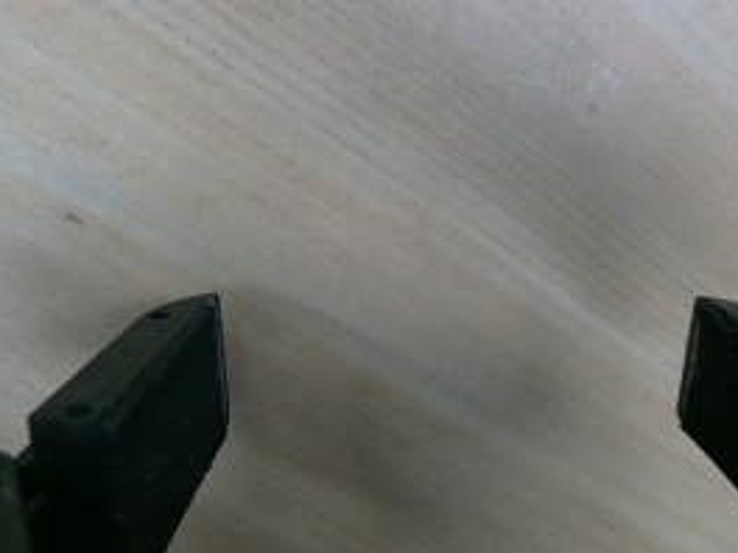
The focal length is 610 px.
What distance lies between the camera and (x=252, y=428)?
11.0cm

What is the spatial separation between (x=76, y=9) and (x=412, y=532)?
0.357ft

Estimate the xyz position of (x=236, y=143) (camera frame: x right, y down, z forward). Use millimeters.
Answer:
(-21, -21, 100)

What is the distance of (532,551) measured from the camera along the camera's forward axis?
12.9 centimetres

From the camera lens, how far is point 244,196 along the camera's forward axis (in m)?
0.102

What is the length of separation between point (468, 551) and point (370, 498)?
26mm

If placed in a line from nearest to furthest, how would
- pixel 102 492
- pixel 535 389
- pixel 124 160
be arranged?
pixel 102 492, pixel 124 160, pixel 535 389

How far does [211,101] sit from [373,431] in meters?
0.065

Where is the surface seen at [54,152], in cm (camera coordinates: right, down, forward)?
(-4.8, -1.9, 9.5)

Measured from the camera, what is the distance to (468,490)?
4.82 inches

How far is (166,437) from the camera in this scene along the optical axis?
0.071 meters

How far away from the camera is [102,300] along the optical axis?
0.330ft

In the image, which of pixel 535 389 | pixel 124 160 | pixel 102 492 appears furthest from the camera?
pixel 535 389

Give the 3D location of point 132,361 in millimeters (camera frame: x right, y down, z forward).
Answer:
(-27, 10, 70)

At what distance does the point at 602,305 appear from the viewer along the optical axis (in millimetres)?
120

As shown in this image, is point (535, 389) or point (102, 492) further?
point (535, 389)

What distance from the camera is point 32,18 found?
0.091 metres

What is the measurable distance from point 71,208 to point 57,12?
28 mm

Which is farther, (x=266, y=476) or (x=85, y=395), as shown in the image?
(x=266, y=476)

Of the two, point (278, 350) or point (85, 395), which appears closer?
point (85, 395)

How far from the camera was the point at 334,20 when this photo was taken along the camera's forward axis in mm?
99

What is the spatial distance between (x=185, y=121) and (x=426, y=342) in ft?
0.185

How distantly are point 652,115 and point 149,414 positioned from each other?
10.1cm
